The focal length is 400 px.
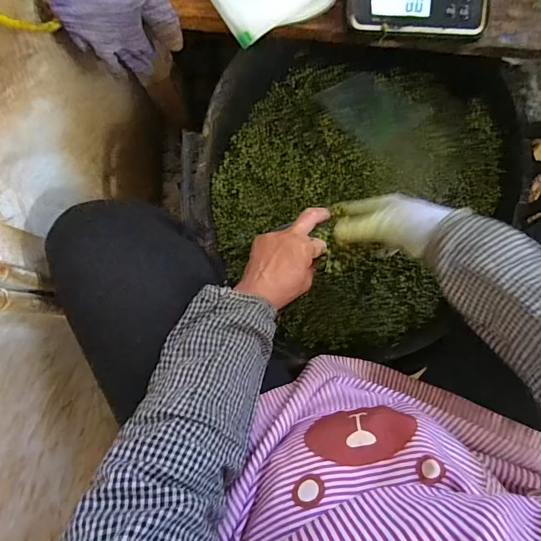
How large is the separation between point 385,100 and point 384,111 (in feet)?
0.075

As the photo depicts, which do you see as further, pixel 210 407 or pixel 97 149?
pixel 97 149

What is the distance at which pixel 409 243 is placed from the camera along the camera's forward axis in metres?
0.402

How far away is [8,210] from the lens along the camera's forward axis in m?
0.403

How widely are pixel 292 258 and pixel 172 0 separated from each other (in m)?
0.287

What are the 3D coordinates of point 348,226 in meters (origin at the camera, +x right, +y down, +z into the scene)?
(0.090, -0.047, 0.436)

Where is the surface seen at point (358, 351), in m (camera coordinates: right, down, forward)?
(0.133, 0.119, 0.556)

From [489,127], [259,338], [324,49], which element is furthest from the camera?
[324,49]

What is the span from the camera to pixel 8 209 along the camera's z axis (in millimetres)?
404

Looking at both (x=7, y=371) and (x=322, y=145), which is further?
(x=322, y=145)

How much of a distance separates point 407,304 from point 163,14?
0.446 m

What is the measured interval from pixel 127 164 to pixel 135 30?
246 millimetres

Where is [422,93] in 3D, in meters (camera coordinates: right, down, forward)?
(0.241, -0.271, 0.603)

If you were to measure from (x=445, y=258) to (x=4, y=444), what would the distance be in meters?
0.451

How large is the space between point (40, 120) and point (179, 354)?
0.294 meters

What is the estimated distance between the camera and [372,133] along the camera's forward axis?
56.9 cm

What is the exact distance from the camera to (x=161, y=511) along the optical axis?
0.254 meters

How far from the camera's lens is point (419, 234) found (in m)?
0.393

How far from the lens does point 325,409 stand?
38.7cm

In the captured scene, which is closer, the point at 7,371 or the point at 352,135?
the point at 7,371

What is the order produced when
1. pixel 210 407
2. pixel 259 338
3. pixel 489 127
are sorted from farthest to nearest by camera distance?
pixel 489 127 → pixel 259 338 → pixel 210 407

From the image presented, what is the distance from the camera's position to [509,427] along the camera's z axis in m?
0.363

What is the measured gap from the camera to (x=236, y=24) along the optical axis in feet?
1.345
